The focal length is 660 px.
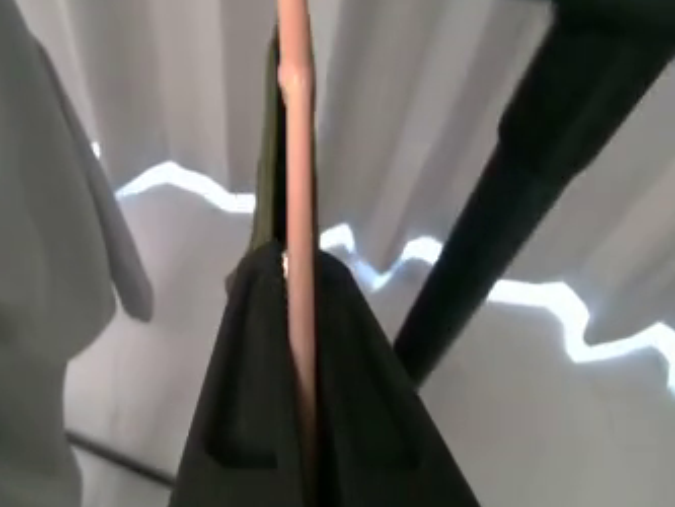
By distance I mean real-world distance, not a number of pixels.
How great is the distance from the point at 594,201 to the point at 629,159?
114mm

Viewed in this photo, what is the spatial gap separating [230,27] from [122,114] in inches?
12.96

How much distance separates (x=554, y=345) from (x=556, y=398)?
112mm

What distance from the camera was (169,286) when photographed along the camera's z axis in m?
1.32

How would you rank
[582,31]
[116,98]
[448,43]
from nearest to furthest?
[582,31]
[448,43]
[116,98]

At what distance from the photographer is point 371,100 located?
109.7 cm

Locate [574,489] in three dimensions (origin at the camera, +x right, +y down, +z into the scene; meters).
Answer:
(0.430, 0.434, 1.261)

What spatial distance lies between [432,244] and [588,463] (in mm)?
502

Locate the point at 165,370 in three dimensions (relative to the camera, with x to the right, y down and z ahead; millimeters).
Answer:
(-331, 224, 1228)

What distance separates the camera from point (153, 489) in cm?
109.7

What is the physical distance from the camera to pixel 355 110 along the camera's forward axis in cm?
112.1

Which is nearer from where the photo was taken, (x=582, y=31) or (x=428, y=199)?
(x=582, y=31)

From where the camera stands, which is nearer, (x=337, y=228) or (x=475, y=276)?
(x=475, y=276)

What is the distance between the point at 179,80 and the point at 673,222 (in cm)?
87.1

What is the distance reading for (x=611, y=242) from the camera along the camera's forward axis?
1.24m

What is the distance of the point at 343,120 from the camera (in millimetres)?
1143

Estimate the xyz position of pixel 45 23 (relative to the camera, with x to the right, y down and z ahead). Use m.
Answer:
(-0.525, -0.418, 1.133)

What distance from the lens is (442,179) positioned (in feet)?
3.94

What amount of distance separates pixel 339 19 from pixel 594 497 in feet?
3.13

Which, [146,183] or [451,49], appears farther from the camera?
[146,183]

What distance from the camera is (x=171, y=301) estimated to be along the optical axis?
1301mm

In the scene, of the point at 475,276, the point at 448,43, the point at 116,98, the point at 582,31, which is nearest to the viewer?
the point at 582,31

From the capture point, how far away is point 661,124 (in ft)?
3.31
